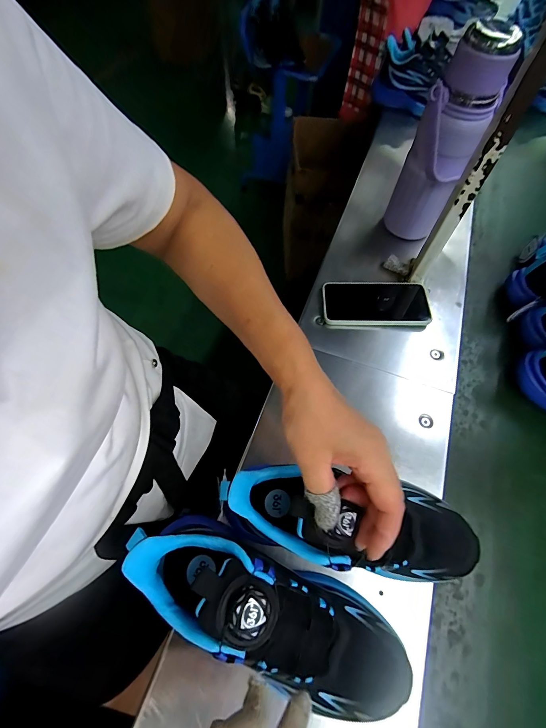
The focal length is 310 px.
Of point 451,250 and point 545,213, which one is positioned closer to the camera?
point 451,250

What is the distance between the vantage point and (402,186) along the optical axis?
0.522 meters

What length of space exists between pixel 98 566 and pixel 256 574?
0.591 feet

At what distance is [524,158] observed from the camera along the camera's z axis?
2.667 ft

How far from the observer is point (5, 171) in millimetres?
134

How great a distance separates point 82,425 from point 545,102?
117.8cm

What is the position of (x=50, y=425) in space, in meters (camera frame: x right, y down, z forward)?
(-0.116, 0.032, 0.169)

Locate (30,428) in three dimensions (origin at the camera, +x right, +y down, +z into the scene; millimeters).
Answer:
(-123, 33, 164)

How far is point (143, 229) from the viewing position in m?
0.236

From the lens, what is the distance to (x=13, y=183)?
136 mm

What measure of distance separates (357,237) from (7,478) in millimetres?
627

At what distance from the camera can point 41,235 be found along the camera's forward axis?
0.147 m

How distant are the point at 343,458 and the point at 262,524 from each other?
102 millimetres

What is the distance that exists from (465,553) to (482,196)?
698mm

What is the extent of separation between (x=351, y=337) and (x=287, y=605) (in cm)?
34.1

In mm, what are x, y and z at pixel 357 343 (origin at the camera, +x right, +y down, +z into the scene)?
(127, -30, 461)

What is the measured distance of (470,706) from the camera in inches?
11.37

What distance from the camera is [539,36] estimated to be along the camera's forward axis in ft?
1.013

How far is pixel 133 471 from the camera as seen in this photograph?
297 mm

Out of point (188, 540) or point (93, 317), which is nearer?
point (93, 317)

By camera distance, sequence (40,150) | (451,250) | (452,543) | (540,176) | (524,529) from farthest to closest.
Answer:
(540,176), (451,250), (524,529), (452,543), (40,150)

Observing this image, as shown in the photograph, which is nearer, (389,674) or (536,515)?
(389,674)

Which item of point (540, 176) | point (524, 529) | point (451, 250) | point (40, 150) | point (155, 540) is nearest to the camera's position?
point (40, 150)
